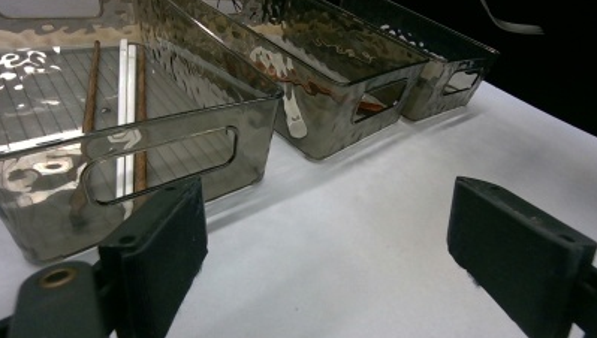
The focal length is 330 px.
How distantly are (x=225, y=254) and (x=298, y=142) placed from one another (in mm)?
127

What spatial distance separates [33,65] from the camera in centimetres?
30.4

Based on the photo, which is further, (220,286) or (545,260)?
(220,286)

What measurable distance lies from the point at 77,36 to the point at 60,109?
12.3 centimetres

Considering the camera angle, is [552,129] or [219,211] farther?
[552,129]

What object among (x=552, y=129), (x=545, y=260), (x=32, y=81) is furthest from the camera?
(x=552, y=129)

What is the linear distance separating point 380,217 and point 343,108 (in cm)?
9.0

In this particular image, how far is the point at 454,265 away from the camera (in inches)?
9.11

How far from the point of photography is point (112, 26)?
0.353m

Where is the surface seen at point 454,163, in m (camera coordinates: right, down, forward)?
(0.162, -0.005, 0.336)

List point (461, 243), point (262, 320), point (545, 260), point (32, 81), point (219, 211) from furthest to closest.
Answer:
point (32, 81), point (219, 211), point (262, 320), point (461, 243), point (545, 260)

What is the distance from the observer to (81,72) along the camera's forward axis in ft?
1.019

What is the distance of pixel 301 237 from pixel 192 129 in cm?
10.2

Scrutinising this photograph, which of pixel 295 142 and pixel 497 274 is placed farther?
pixel 295 142

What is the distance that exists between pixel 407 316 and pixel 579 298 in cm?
14.6

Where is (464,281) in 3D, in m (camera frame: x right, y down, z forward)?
(0.115, 0.079, 0.222)

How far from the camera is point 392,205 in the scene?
266 mm

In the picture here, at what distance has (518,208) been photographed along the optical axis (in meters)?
0.075

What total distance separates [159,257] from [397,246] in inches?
7.76

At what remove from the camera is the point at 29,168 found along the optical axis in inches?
5.25

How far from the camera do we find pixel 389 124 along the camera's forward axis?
1.202ft

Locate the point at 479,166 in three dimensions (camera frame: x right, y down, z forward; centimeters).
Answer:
(19.3, -0.2, 34.2)

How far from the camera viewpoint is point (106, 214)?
17.3 cm
